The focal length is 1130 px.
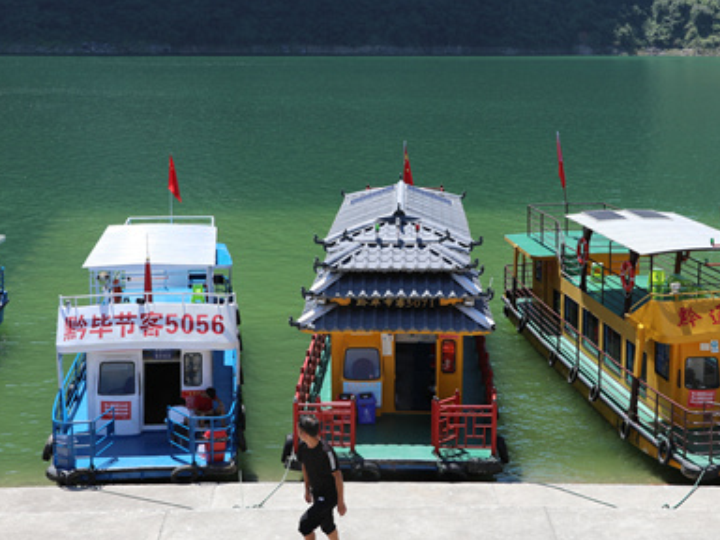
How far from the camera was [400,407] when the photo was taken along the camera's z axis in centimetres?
2190

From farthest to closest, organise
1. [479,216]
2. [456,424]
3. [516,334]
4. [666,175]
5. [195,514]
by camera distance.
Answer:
[666,175] → [479,216] → [516,334] → [456,424] → [195,514]

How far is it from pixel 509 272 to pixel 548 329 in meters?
8.46

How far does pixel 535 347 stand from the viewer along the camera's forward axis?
2916 cm

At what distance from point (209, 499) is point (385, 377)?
4805 mm

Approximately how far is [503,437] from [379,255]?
171 inches

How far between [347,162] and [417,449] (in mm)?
46865

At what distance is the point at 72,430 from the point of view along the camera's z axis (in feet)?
67.4

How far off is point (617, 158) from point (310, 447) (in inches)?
2375

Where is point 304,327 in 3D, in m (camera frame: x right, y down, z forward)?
(-1.00, 1.03, 20.65)

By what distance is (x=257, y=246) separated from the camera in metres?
42.7

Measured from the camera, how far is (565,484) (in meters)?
20.1

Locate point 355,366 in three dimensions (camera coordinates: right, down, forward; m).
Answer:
(-0.08, 1.81, 21.45)

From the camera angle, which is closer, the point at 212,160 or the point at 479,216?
the point at 479,216

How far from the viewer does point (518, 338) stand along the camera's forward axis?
3033 centimetres

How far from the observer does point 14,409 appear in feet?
82.5

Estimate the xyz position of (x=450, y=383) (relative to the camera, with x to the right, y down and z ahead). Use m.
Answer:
(1.72, 2.13, 21.47)

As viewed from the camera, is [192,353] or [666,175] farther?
[666,175]

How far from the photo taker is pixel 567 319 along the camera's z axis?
27279 millimetres

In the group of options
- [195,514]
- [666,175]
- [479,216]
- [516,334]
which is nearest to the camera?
[195,514]

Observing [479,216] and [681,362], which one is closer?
[681,362]

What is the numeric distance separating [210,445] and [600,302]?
9.40 metres

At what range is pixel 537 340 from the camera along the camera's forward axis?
2860 centimetres
